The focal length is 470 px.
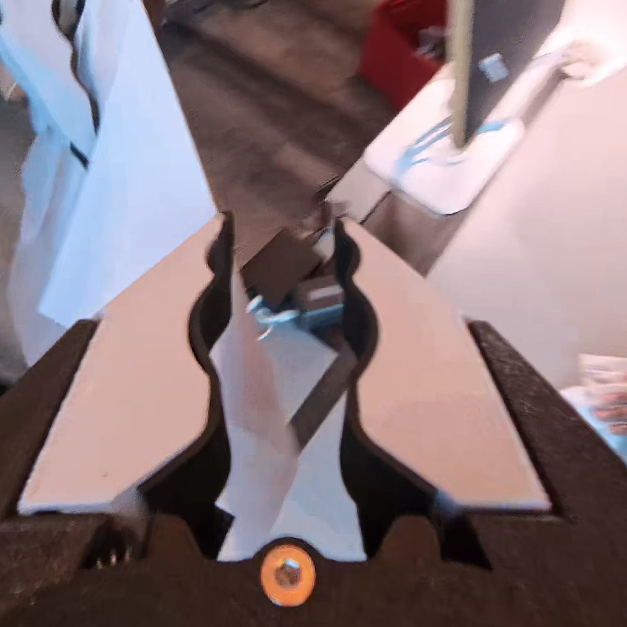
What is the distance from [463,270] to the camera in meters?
0.656

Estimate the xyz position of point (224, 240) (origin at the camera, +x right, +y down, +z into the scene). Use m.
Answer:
(-0.024, -0.020, 0.122)

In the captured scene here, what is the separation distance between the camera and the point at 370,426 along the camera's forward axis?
7.6 cm

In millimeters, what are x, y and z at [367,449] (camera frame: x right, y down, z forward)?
(8, 19, 73)

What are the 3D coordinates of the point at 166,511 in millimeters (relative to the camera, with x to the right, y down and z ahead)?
(-21, 27, 69)

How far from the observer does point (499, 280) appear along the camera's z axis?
65.7cm

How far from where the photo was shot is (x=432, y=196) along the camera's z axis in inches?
27.14

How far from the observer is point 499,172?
72.1cm

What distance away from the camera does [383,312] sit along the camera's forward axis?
0.099m

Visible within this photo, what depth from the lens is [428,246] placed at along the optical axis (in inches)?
26.12

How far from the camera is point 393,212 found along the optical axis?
676 mm

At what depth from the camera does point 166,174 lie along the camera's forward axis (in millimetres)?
164
